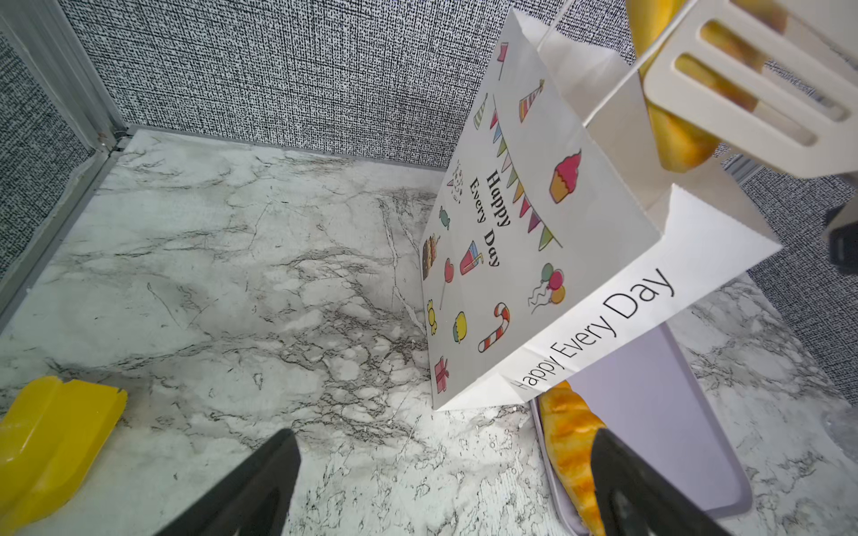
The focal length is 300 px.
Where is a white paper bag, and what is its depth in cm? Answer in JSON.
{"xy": [576, 242], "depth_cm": 15.6}
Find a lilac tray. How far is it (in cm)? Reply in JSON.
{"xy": [639, 387], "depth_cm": 40.3}
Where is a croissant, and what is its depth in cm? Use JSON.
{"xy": [570, 423], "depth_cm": 30.8}
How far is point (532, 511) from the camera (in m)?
0.30
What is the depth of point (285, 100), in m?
0.46
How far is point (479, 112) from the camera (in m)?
0.26
